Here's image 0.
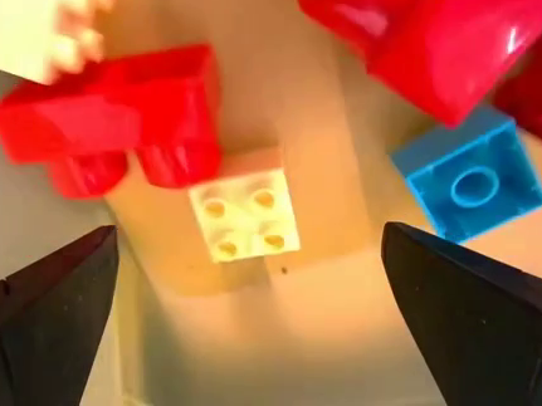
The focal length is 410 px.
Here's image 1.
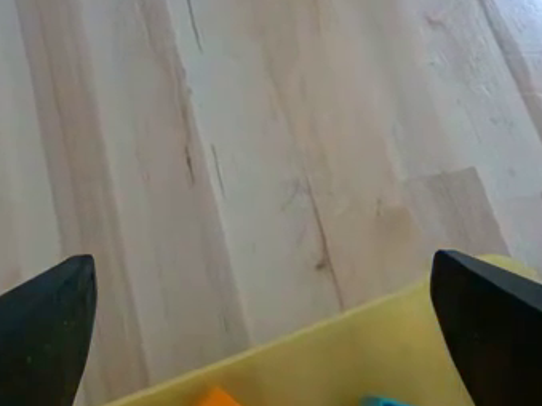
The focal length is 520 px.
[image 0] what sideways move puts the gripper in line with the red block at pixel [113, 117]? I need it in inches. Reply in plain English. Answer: Roughly 1.6 inches to the left.
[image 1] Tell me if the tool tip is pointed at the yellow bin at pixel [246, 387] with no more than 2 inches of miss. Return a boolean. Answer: false
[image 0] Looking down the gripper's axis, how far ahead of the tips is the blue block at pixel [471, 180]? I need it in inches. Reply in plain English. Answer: 0.8 inches in the pointing direction.
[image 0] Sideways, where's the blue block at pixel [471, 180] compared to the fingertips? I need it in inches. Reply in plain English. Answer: It's 2.6 inches to the right.
